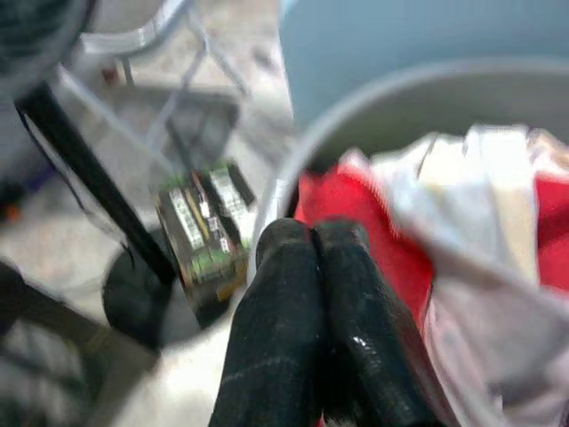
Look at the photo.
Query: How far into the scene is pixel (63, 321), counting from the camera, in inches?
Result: 19.3 inches.
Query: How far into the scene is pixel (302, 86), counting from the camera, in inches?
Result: 11.8 inches.
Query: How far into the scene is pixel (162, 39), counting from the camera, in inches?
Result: 27.3 inches.
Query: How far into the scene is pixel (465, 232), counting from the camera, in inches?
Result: 6.8 inches.
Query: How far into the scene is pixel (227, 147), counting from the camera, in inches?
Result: 42.5 inches.
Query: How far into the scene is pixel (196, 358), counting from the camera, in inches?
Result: 30.8 inches.
